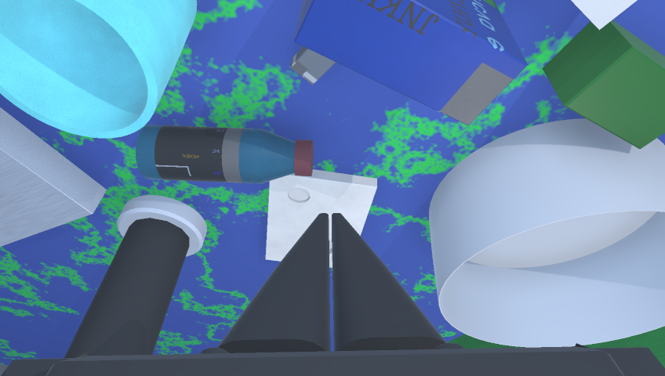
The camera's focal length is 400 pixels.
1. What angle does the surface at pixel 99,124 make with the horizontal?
88°
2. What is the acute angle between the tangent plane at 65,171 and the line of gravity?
0°
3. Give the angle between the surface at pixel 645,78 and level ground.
0°
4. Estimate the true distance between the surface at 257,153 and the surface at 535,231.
300 millimetres
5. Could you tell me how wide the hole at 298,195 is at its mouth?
22 millimetres
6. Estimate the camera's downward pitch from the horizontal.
43°
